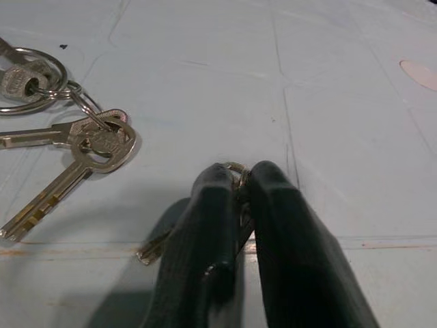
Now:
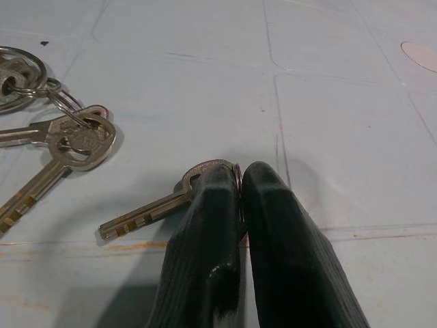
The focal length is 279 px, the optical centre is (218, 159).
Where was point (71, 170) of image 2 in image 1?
[91, 172]
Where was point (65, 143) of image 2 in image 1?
[86, 145]
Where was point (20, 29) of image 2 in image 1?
[40, 31]
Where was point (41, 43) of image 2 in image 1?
[60, 46]
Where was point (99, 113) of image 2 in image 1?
[119, 117]
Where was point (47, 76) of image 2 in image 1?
[67, 78]
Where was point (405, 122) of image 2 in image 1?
[407, 137]
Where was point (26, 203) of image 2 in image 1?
[50, 202]
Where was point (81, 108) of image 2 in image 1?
[101, 111]
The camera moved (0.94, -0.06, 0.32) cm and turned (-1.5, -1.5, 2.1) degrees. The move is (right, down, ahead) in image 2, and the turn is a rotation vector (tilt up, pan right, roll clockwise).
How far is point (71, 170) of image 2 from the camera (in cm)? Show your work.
Match in image 1: (91, 172)
Lens distortion: small
Without the rotation = (91, 172) rotated by (1.5, 1.5, -2.1) degrees = (100, 169)
Disparity in x = 100 − 71 = 29 px
Pixels from centre = 100 − 218 = -118 px
Depth = (focal length × move right − pixels from centre × move ahead) / disparity = (279 × 0.94 − (-118) × 0.32) / 29 = (262.26 − (-37.76)) / 29 = 300.02 / 29 = 10.3 cm
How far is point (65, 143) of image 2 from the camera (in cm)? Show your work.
Match in image 1: (86, 145)
Lens distortion: small
Without the rotation = (86, 145) rotated by (1.5, 1.5, -2.1) degrees = (94, 143)
Disparity in x = 94 − 65 = 29 px
Pixels from centre = 94 − 218 = -124 px
Depth = (focal length × move right − pixels from centre × move ahead) / disparity = (279 × 0.94 − (-124) × 0.32) / 29 = (262.26 − (-39.68)) / 29 = 301.94 / 29 = 10.4 cm
